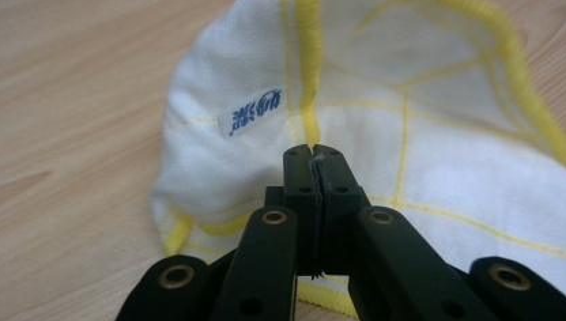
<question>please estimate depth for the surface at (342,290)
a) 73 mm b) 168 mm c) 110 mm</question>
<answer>c) 110 mm</answer>
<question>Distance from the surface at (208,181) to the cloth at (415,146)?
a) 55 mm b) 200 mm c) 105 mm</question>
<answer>c) 105 mm</answer>
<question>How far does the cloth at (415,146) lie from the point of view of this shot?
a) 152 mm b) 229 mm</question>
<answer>a) 152 mm</answer>
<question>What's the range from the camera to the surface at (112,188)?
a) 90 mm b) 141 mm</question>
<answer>b) 141 mm</answer>
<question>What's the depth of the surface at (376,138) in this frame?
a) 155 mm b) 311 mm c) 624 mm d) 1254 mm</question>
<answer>a) 155 mm</answer>
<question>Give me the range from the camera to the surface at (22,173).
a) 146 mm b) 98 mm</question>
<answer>a) 146 mm</answer>
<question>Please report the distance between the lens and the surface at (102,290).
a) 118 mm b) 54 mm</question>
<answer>a) 118 mm</answer>
